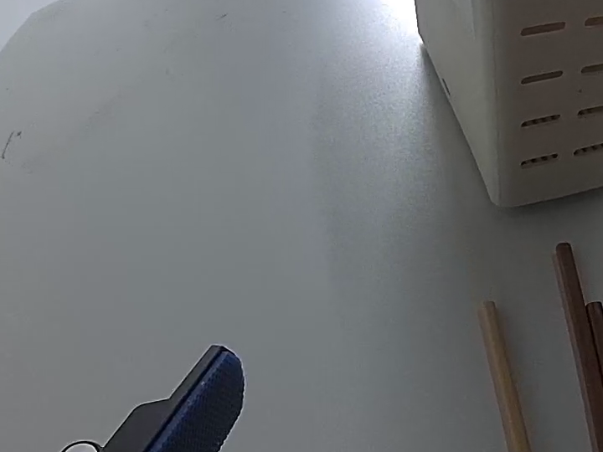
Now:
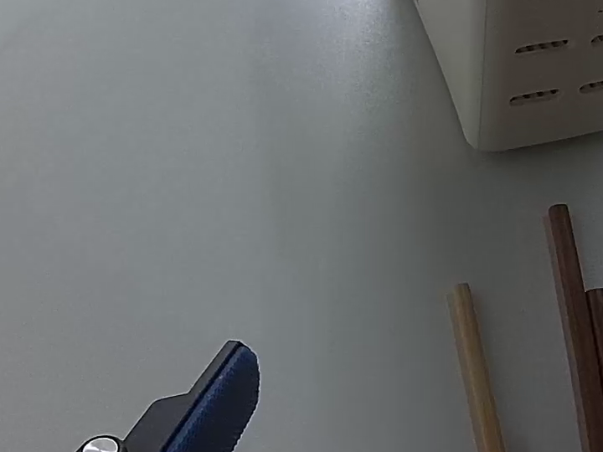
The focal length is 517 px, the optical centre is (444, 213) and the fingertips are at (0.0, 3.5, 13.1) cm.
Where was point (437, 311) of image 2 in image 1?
[468, 327]
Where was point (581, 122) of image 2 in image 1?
[580, 181]
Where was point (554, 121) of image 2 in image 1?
[557, 180]
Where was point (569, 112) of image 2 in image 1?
[568, 172]
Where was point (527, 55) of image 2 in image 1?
[530, 128]
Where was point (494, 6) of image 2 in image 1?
[501, 94]
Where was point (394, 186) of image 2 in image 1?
[436, 236]
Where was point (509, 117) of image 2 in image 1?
[521, 179]
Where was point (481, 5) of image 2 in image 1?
[493, 92]
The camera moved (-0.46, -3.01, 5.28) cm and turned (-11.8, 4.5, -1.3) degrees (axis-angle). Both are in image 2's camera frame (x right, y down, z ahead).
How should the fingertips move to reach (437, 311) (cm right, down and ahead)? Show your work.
Same point in image 1: (468, 327)
Lens distortion: small
Without the rotation = (468, 327) rotated by (11.8, -4.5, 1.3) degrees = (426, 219)
Parallax in y = 219 - 311 = -92 px
Pixels from centre = 219 - 213 = 6 px
Depth = (focal length × move down - pixels from centre × move ahead) / parallax = (517 × (-3.01) - 6 × 5.28) / (-92) = (-1556.17 - 31.68) / (-92) = -1587.85 / (-92) = 17.3 cm
Right of the camera = (x - centre x) × depth / focal length = (437 - 444) × 17.3 / 517 = -0.2 cm
Down from the camera = (y - centre y) × depth / focal length = (311 - 213) × 17.3 / 517 = 3.3 cm
From the fingertips = (right, down, depth) - fingertips = (-0.2, 3.3, 17.3) - (0.0, 3.5, 13.1) = (-0.2, -0.2, 4.2) cm
Would closing now pinch that exact spot? no
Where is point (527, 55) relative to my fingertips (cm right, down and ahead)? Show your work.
Same point in image 1: (530, 128)
Lens distortion: too large to triangulate
Estimated depth ≈ 15.5 cm
Right of the camera ≈ 2.6 cm
Down from the camera ≈ -5.0 cm
From the fingertips = (right, down, depth) - fingertips = (2.6, -5.0, 15.5) - (0.0, 3.5, 13.1) = (2.6, -8.5, 2.4) cm
Would closing now pinch that exact spot? no
